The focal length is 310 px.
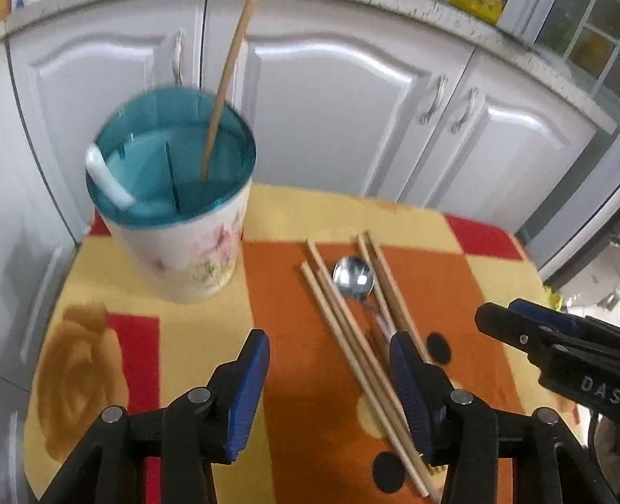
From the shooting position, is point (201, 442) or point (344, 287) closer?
point (201, 442)

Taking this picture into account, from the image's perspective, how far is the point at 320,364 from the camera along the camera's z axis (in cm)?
24.1

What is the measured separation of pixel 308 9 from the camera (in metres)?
0.354

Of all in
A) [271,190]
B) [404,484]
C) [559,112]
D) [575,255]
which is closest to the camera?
[404,484]

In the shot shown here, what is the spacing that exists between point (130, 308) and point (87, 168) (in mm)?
141

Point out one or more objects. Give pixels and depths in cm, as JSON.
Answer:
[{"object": "metal spoon", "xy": [353, 276], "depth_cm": 27.9}, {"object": "white handle", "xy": [107, 181], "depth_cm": 16.1}, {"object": "white flowered utensil holder", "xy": [183, 251], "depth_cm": 18.4}]

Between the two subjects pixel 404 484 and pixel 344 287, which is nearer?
pixel 404 484

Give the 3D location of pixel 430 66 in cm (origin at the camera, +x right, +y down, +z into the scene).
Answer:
(20.2, -32.6, 42.8)

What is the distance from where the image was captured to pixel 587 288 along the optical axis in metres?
1.083

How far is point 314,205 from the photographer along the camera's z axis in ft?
1.161

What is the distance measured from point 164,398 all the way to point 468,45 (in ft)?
2.073

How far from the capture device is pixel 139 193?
8.50 inches

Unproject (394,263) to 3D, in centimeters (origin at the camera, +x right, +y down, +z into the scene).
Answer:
(9.2, 1.2, 32.1)

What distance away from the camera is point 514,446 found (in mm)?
57

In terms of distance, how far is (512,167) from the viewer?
1.971 feet

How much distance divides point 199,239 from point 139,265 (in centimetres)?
6.2

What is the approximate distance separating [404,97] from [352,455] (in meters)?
0.543

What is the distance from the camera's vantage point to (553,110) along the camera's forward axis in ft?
1.485
